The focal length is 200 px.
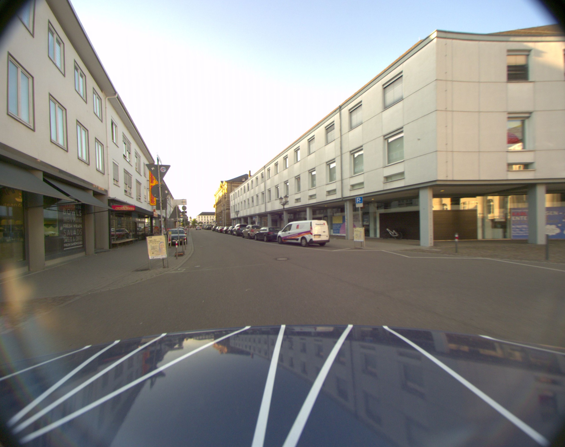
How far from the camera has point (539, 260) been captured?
317 inches

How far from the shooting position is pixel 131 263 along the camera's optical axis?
31.2 ft

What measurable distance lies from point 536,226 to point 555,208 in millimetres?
4996

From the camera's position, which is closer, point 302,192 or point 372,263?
point 372,263

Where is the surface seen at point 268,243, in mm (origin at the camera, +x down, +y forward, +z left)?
(1562, 17021, 1299)

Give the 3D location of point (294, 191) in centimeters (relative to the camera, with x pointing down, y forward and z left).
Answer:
(-432, 2508, -140)

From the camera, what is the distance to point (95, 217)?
13.3 meters

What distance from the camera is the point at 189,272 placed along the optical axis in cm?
733

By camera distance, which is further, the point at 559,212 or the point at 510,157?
the point at 559,212

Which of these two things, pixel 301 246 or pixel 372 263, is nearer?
pixel 372 263

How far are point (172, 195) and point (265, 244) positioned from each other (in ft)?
176

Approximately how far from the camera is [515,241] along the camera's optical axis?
14.0m

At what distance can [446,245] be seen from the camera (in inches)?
496

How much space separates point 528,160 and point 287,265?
14633mm

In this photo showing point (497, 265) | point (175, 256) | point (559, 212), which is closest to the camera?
point (497, 265)

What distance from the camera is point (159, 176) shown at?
7.86 metres

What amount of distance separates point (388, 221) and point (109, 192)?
21.5 m

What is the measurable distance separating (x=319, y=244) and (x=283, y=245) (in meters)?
3.17

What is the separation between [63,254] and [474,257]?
19.4 m

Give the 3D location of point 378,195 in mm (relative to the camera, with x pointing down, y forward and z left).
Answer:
(-2146, 14126, -6784)

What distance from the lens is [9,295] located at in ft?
17.1

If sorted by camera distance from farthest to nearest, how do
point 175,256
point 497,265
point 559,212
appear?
point 559,212 → point 175,256 → point 497,265

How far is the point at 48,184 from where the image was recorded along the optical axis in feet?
29.8
